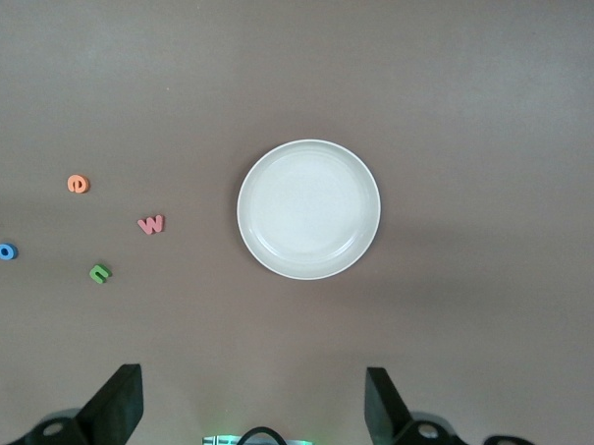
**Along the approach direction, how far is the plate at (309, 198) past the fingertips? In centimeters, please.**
38.5 centimeters

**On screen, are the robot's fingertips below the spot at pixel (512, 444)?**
no

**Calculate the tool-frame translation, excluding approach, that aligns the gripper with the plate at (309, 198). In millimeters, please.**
53 millimeters right and 70 millimeters up

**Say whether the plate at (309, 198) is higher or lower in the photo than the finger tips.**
higher

